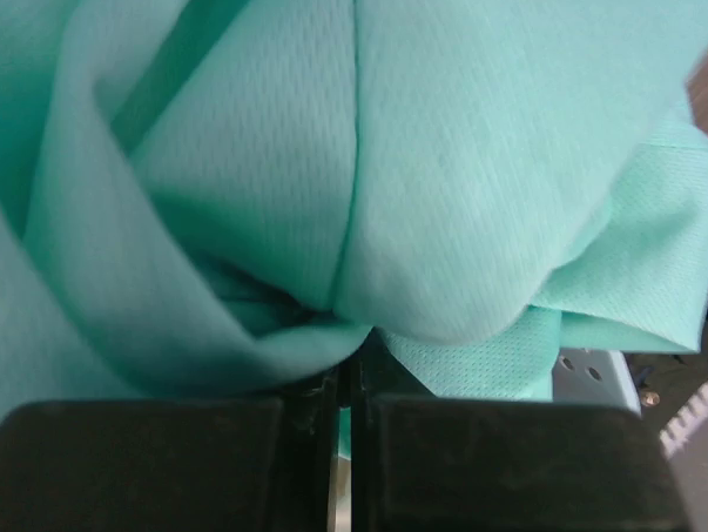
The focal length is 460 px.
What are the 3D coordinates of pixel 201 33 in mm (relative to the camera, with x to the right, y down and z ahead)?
(-28, -43, 84)

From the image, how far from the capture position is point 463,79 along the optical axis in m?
0.076

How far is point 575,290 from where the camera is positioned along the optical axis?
12.3 centimetres

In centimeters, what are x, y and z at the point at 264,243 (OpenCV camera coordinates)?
(-1.6, -0.4, 8.3)

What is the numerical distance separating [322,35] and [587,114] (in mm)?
50

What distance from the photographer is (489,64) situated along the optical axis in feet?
0.252

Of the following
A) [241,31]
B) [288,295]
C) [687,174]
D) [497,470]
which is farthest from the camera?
[687,174]

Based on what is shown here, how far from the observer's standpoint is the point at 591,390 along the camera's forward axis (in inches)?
8.08

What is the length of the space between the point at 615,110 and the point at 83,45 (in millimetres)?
94

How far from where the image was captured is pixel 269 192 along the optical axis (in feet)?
0.254

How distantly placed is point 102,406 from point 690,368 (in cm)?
36.7

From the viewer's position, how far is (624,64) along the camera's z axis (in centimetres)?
8.5

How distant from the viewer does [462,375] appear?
12.0cm

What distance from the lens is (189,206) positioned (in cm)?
7.8

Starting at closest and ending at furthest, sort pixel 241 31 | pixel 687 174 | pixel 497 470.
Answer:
1. pixel 497 470
2. pixel 241 31
3. pixel 687 174

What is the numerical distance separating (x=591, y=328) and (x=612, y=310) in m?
0.017

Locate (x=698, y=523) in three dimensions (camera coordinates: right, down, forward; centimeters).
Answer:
(2.2, 1.7, 2.9)

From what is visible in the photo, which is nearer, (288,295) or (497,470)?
(497,470)

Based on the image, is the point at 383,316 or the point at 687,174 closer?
the point at 383,316

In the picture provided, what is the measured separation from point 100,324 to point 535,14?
3.55 inches

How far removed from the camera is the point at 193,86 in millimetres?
75

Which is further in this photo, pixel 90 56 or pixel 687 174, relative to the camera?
pixel 687 174

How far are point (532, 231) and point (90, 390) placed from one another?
8.1 cm
